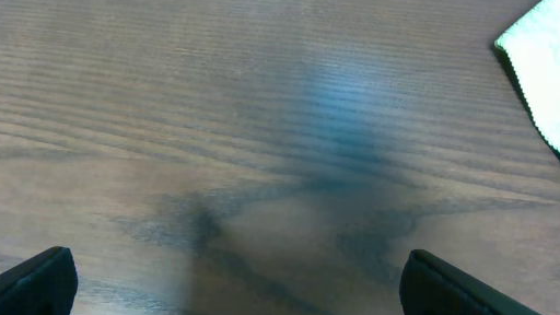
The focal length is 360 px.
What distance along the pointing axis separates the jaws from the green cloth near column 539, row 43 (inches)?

6.2 inches.

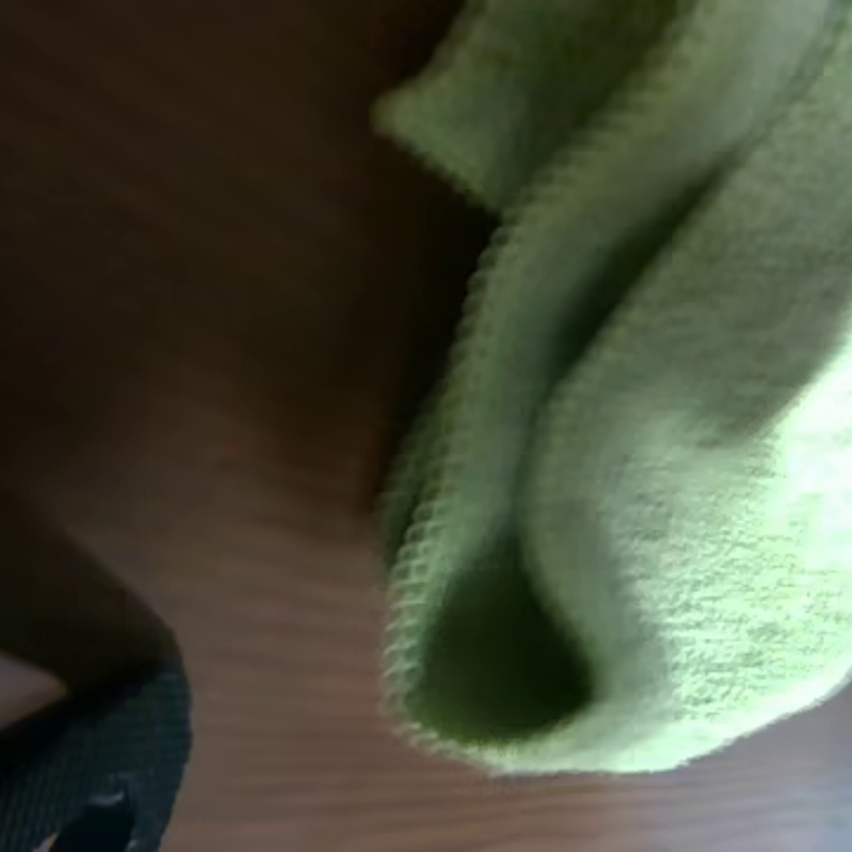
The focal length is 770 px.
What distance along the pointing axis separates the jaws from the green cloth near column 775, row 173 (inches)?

0.9 inches.

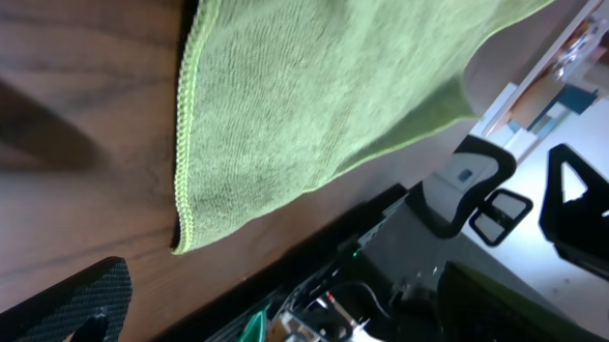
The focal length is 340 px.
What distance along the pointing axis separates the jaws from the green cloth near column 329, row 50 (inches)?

3.4 inches.

